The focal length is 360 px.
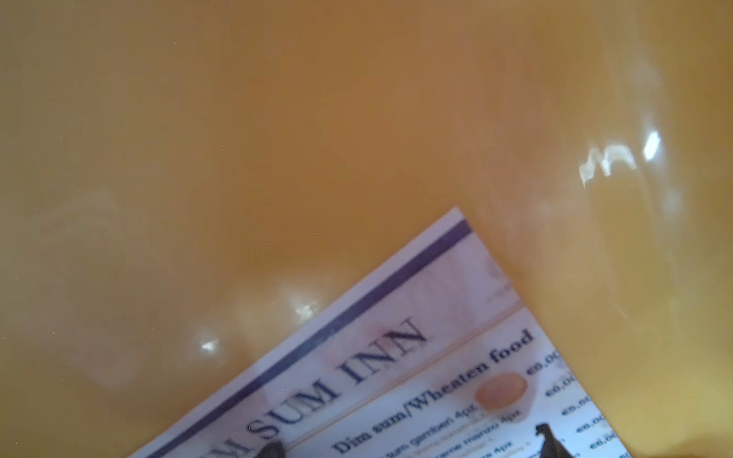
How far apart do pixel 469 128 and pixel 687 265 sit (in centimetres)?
5.8

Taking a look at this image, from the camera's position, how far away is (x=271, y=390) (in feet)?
0.28

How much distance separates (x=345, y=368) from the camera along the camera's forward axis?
0.08m

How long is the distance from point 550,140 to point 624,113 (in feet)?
0.04

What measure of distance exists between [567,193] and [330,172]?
0.145 feet

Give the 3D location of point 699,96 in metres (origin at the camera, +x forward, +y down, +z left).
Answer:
(0.055, -0.020, -0.055)

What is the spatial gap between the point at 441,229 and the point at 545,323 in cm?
3.5

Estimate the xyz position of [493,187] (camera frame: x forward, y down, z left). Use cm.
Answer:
(6.5, -0.7, -2.4)

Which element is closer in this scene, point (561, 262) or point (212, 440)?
point (561, 262)

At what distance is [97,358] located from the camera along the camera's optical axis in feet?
0.26

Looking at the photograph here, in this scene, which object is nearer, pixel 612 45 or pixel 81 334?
pixel 612 45

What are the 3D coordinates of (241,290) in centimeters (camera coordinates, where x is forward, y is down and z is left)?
(7.3, 1.1, 2.3)

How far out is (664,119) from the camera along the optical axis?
0.06 m

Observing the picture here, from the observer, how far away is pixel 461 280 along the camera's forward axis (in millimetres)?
72

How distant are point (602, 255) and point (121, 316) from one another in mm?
97

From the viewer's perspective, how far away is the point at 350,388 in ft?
0.28

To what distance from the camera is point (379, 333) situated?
78 mm

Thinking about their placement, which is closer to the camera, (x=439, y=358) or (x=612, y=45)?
(x=612, y=45)

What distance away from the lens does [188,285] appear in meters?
0.07

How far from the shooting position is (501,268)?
0.07m

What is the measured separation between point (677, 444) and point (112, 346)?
0.527 ft
